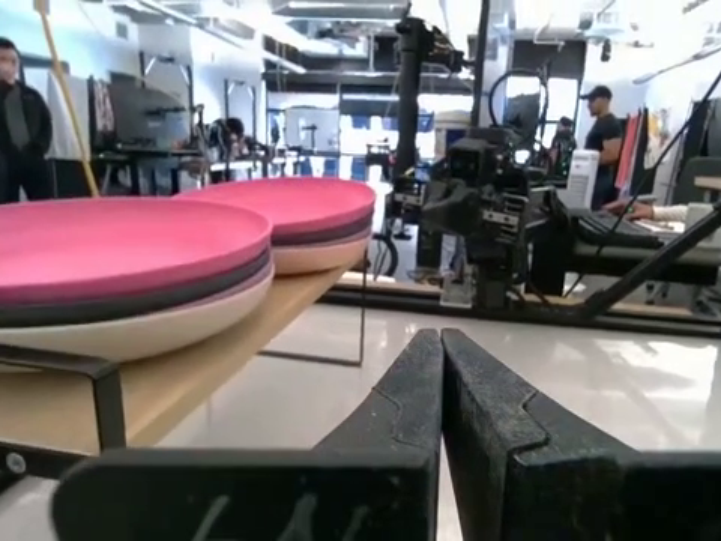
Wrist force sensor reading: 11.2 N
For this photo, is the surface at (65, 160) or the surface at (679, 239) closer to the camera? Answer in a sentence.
The surface at (679, 239) sits closer.

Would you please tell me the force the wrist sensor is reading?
The wrist force sensor is reading 11.2 N.

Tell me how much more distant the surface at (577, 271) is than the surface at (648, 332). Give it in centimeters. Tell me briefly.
31.5 cm, approximately.

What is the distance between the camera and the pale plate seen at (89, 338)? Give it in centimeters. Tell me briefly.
20.1 cm, roughly.

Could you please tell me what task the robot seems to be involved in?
Handling stacked dishes

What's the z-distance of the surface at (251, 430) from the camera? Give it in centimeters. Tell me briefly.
44.1 cm, roughly.

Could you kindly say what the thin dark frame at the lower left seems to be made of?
Metal

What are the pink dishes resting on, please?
A wooden shelf

